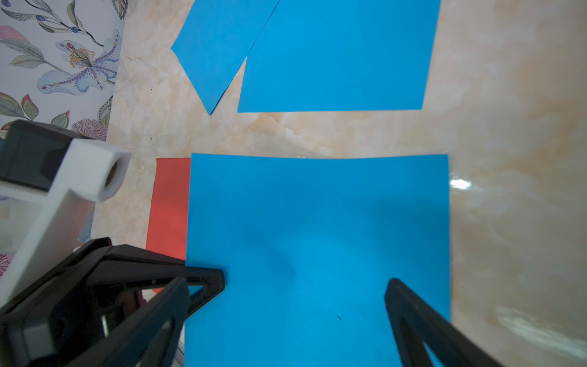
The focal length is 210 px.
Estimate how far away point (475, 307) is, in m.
0.11
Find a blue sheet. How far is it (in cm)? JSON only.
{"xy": [223, 26], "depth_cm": 28.6}
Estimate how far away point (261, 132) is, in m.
0.22
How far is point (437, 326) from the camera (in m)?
0.07
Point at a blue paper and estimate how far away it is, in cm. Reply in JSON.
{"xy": [310, 230], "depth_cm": 16.6}
